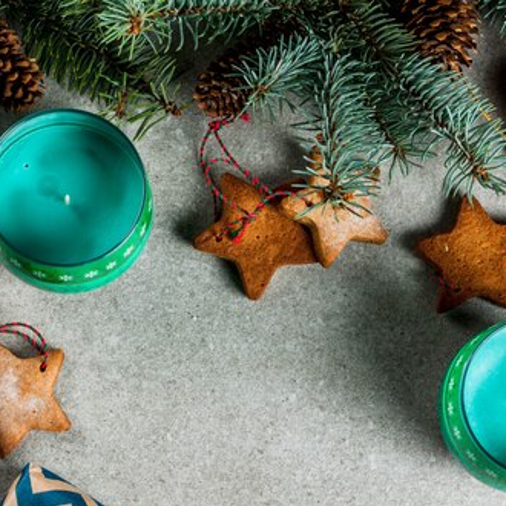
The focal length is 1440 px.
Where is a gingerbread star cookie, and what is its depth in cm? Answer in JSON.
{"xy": [255, 238], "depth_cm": 85.4}
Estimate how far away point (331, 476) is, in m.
0.852
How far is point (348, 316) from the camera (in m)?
0.862
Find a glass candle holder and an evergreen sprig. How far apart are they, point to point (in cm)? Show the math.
Glass candle holder: at (66, 201), depth: about 79.6 cm
Evergreen sprig: at (342, 134), depth: about 76.3 cm
Offset across the image: about 15.3 cm
Depth offset = 79.6 - 76.3 = 3.3 cm
Total distance = sqrt(offset across the image^2 + depth offset^2) = sqrt(15.3^2 + 3.3^2) = 15.7 cm
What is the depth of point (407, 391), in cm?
86.0
